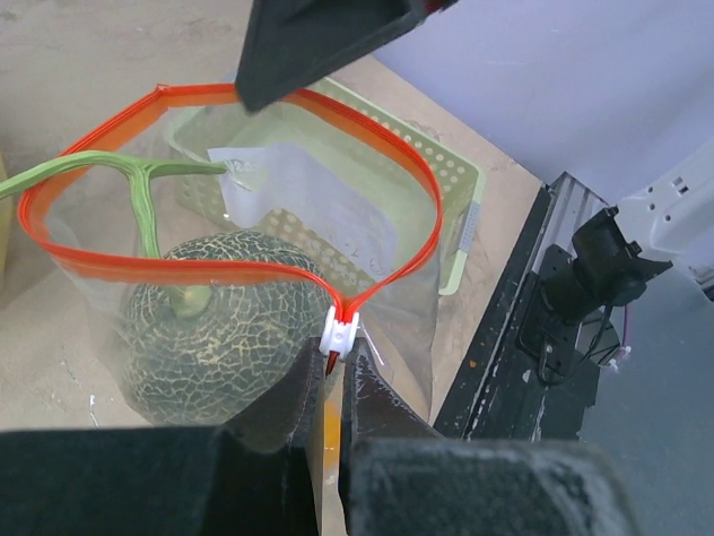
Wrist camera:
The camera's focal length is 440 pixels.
How much extra distance from the camera does the spot at pixel (16, 256) have compared with the spot at pixel (247, 459), in inches? Answer in a sentence.

The depth gap between the spot at pixel (247, 459) and the farther spot at pixel (16, 256) is 12.5 inches.

How much extra distance from the camera does the spot at pixel (555, 91) have compared with the spot at pixel (625, 398), in inches? Answer in a sentence.

The depth gap between the spot at pixel (625, 398) and the farther spot at pixel (555, 91) is 6.5 inches.

What's the depth to the spot at pixel (168, 53), in inches? Answer in a sentence.

The z-distance from the camera to the spot at pixel (168, 53) is 22.0 inches.

What distance separates the spot at pixel (662, 103) from the camera, in inches? Answer in a sentence.

Along the camera's viewing axis, the spot at pixel (662, 103) is 24.5 inches out.

